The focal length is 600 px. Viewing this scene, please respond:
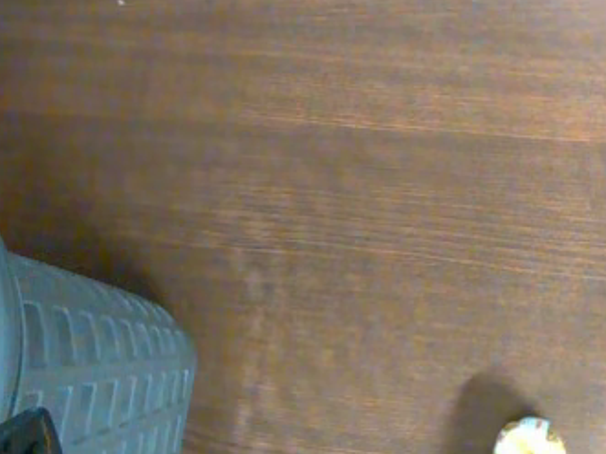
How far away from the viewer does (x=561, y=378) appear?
0.41 meters

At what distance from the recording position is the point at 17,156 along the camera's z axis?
55.9 cm

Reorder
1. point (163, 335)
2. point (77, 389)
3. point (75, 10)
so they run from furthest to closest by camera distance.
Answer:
point (75, 10)
point (163, 335)
point (77, 389)

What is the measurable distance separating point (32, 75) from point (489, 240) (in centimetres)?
43.8

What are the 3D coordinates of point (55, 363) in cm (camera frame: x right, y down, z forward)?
(-10.4, 5.8, 26.2)

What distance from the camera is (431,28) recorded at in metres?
0.49

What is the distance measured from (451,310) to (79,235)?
1.048ft

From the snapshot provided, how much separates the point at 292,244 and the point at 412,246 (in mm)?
97

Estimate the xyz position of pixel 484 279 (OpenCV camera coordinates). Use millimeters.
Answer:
(137, 39, 438)

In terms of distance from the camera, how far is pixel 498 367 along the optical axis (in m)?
0.42

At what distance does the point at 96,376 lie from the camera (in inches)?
11.77

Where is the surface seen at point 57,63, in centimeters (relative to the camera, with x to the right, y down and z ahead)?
(-22.4, -15.1, 56.8)

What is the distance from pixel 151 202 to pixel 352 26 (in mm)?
227

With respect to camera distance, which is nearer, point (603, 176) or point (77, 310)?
point (77, 310)

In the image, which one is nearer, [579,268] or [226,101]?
[579,268]

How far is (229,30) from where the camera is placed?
53.1 cm

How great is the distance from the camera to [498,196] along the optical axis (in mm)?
447

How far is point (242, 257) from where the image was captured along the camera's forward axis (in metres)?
0.49

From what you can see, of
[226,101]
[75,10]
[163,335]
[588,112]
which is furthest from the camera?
[75,10]

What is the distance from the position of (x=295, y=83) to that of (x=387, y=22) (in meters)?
0.09

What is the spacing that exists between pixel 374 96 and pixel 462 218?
12.5 cm

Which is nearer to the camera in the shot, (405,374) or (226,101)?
(405,374)

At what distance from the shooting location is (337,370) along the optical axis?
17.81 inches
